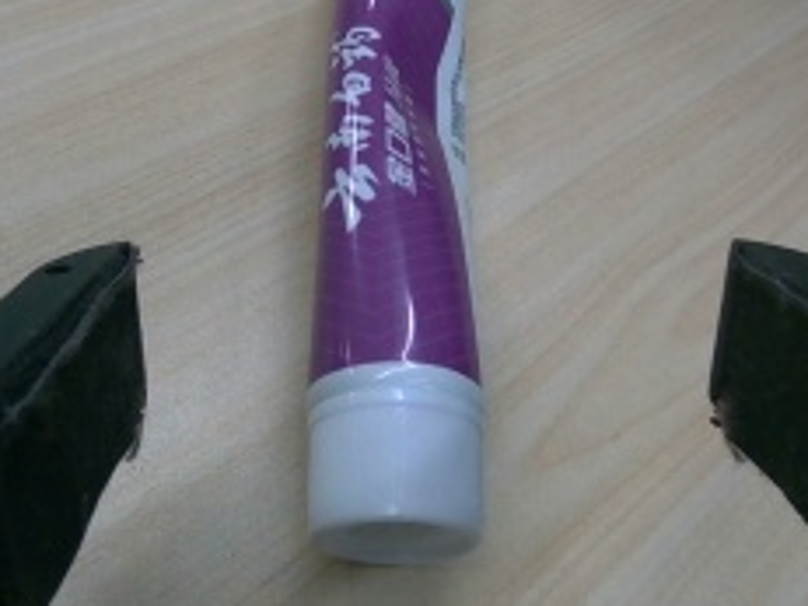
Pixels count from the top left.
Query: How wide is the white cap seen at (393, 411) where the fingers would close on it? [centimetres] A rough figure will do. Leave out the unit.
Result: 3
Query: What's the depth to the white cap seen at (393, 411)? [centimetres] A rough figure will do. Leave out the unit.
Result: 11
Query: what is distance of the tube seen at (393, 359) to the camera
[centimetres] A rough figure will do. Leave out the unit.
Result: 12
